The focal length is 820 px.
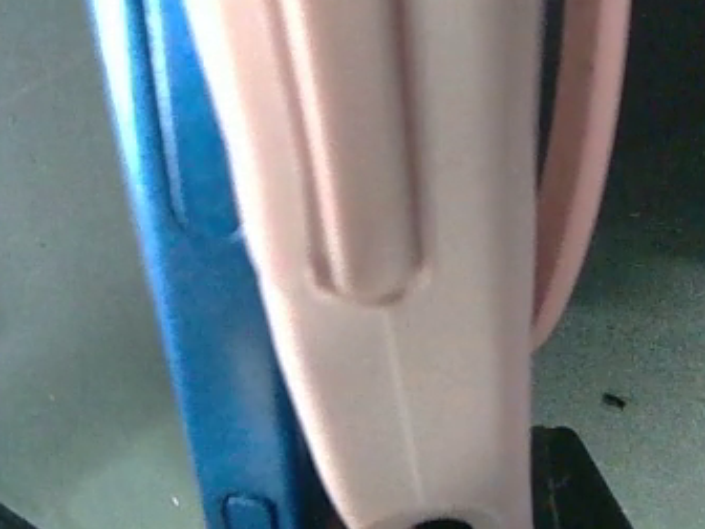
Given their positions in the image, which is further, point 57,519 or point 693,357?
point 57,519

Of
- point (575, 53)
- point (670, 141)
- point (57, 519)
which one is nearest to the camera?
point (575, 53)

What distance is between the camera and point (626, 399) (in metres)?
0.125

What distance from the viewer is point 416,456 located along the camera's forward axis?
2.36 inches

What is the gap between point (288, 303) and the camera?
5.5 centimetres

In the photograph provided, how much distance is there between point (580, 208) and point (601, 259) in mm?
46

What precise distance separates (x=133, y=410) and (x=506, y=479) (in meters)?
0.200

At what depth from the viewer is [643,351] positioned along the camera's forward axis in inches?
4.68

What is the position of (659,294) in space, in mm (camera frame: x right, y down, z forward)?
(43, 4, 113)

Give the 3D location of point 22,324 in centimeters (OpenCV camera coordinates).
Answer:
(-10.1, 1.8, 27.1)

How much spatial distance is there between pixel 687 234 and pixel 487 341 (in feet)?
0.205

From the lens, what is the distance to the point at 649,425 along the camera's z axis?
0.409ft

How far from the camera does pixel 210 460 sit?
0.071 meters

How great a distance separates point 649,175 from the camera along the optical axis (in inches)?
4.14

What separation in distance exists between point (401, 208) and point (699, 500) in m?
0.100

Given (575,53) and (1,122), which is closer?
(575,53)

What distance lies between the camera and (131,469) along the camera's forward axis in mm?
267

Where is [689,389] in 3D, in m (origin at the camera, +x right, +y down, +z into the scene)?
(0.049, 0.018, 0.117)

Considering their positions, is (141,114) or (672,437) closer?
(141,114)

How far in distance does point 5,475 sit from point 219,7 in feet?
1.141

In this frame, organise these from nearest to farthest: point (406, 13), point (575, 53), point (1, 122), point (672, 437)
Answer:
point (406, 13) → point (575, 53) → point (672, 437) → point (1, 122)

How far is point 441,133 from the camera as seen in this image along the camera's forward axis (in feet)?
0.154
